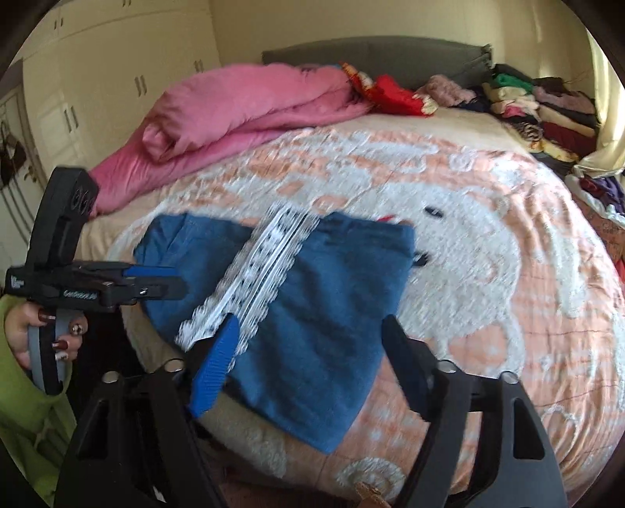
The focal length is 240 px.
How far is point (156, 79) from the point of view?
1.480 meters

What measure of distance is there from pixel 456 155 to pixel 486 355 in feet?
1.605

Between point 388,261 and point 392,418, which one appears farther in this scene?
point 388,261

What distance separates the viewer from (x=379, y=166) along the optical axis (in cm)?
43.0

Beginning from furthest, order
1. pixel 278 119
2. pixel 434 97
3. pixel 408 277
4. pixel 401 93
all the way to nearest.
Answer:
pixel 434 97 → pixel 401 93 → pixel 278 119 → pixel 408 277

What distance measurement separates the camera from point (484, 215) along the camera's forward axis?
0.948 ft

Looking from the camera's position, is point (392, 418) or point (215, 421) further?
point (215, 421)

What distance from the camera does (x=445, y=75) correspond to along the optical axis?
1231mm

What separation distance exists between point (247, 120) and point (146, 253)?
0.508 meters

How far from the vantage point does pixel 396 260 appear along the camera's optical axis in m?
0.231

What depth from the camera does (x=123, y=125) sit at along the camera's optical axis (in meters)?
1.430

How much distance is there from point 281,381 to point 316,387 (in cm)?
3.0

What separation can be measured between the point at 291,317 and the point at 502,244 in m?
0.275

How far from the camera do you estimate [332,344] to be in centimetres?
18.9

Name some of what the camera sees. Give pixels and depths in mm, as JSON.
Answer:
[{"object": "pink quilt", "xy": [242, 110], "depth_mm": 544}, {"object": "bed", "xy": [488, 242], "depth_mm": 241}]

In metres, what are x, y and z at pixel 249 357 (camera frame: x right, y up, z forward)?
(-0.052, -0.087, 0.191)

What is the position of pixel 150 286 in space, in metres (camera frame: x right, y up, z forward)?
(-0.120, -0.022, 0.151)

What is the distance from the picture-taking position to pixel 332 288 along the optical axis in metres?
0.223
